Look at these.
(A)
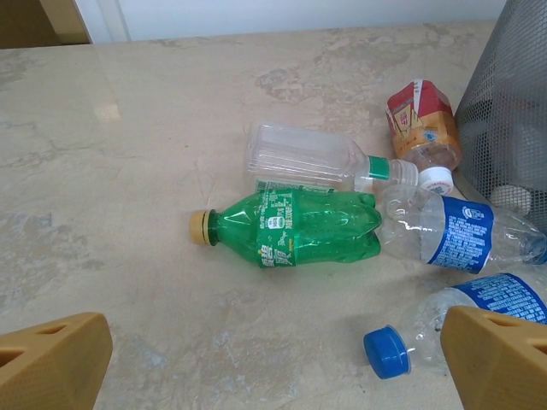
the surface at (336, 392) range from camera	0.233 meters
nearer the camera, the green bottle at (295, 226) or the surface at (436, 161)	The green bottle at (295, 226)
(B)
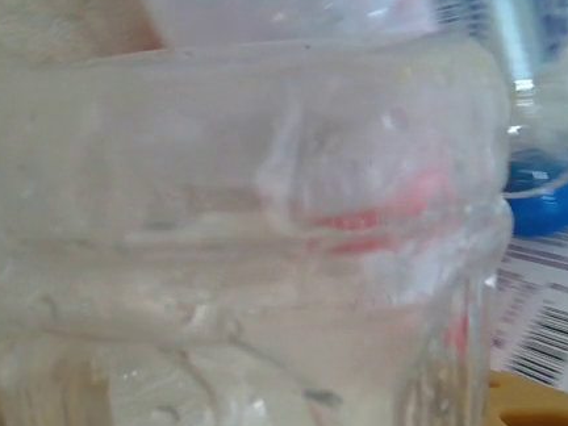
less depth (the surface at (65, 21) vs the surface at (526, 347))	The surface at (65, 21)
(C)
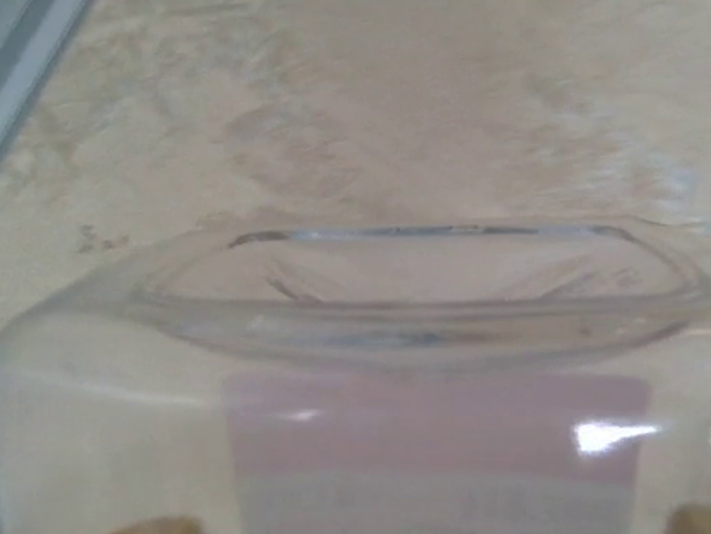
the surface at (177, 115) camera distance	0.244 meters
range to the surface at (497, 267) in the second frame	0.174 meters
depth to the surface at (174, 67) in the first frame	0.487 meters
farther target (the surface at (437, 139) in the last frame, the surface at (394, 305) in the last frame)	The surface at (437, 139) in the last frame
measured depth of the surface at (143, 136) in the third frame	0.243 meters
